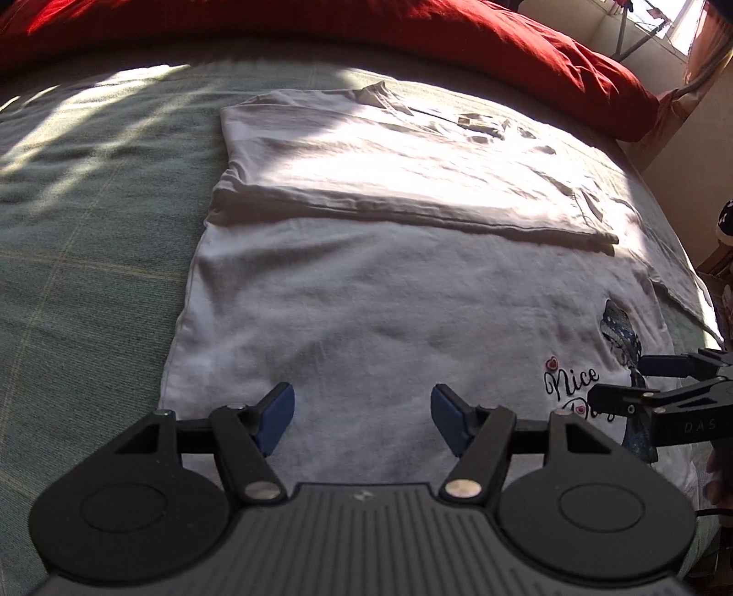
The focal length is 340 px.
Input: Range to the point at (x=475, y=265)?
A. 236mm
B. 482mm
Output: A
Input: How far does the camera sit from the point at (x=240, y=271)?
A. 89mm
B. 61mm
C. 190mm
D. 130mm
Output: C
Input: State how much farther from the camera the point at (x=205, y=46) is than the point at (x=383, y=198).
A. 31mm
B. 62mm
C. 126mm
Output: C
